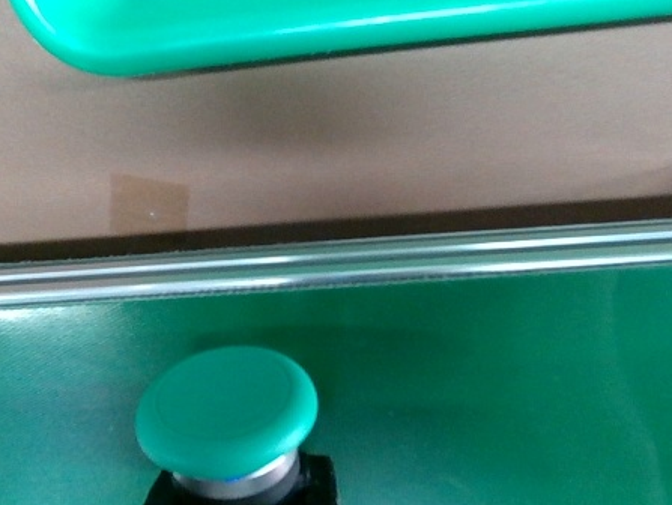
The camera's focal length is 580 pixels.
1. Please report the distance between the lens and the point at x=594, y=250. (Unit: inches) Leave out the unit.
5.8
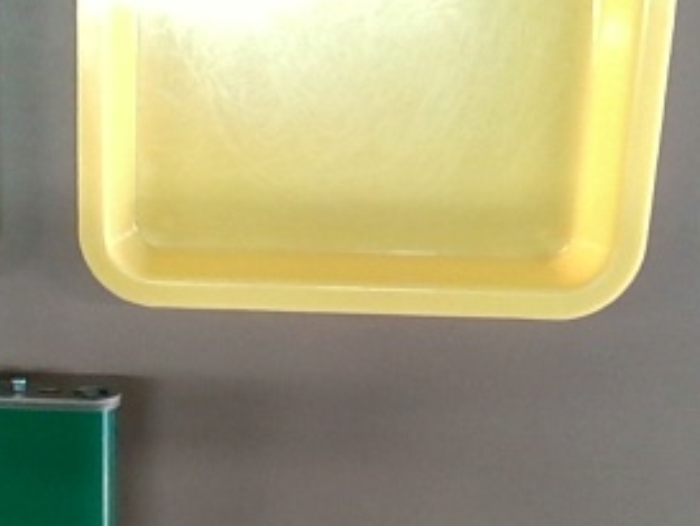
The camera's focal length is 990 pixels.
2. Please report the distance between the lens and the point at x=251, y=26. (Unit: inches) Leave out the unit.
18.7
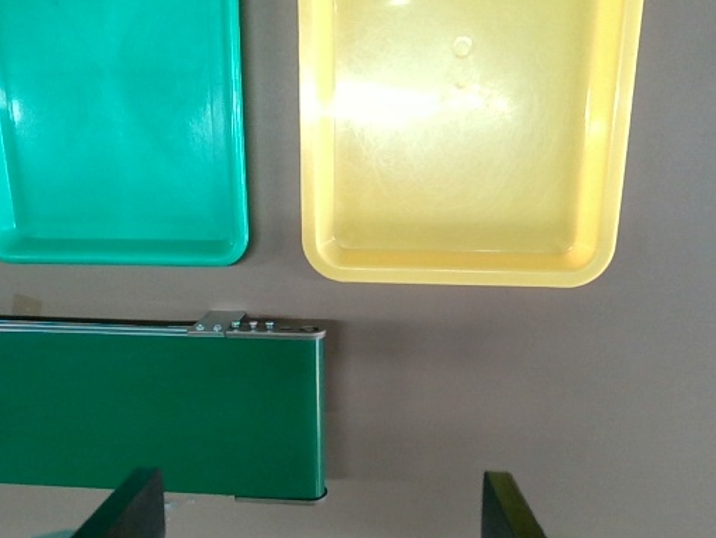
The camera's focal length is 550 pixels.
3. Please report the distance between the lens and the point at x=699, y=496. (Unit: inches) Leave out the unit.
20.3
